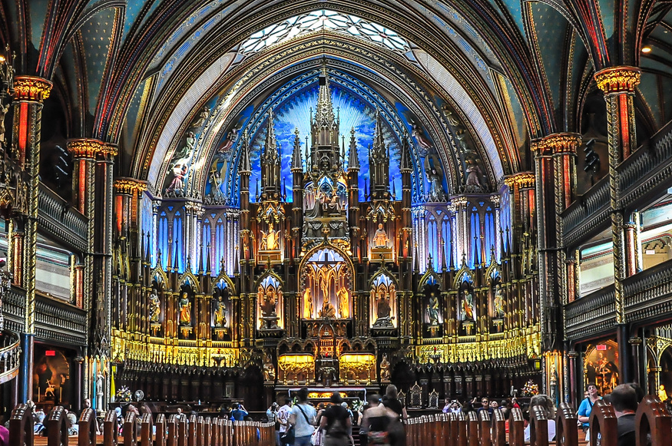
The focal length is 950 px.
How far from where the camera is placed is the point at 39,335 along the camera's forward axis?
75.1 ft

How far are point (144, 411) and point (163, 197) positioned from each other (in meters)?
13.4

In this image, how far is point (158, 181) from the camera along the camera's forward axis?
3607 centimetres

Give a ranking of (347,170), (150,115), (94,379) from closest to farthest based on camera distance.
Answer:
(94,379) → (150,115) → (347,170)

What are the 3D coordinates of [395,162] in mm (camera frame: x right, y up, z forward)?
(2454, 2517, 39646)

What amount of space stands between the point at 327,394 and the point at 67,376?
401 inches

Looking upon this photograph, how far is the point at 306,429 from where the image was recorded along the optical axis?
16063 mm

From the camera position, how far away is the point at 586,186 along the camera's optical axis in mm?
33478

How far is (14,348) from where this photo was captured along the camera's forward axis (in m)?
17.7

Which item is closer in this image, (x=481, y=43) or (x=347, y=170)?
(x=481, y=43)

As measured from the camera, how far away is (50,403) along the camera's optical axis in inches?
1041

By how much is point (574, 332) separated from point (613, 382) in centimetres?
393

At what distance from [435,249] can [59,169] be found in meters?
14.8

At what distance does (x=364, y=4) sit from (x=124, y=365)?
49.3 feet

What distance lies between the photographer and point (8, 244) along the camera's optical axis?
21.9m

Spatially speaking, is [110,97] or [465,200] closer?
[110,97]

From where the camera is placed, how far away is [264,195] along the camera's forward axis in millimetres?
37888

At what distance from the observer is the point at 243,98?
38.7 m

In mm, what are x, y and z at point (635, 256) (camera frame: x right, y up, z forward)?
(7138, -795, 22734)

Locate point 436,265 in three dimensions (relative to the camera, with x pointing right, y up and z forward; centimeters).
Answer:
(393, -169, 3712)

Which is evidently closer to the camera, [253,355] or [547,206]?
[547,206]

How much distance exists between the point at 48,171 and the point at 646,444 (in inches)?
1176

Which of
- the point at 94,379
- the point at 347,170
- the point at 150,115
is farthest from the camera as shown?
the point at 347,170
